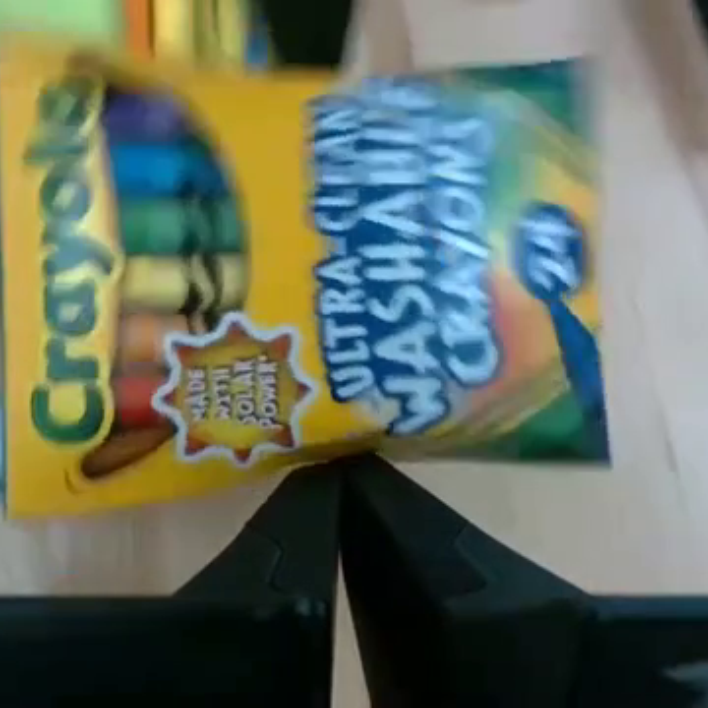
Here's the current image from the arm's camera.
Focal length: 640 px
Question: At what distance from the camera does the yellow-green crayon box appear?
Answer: It's 8 centimeters away.

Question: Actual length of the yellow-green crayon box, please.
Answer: Looks like 8 centimeters.

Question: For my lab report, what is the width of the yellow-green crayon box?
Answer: 5 centimeters, roughly.

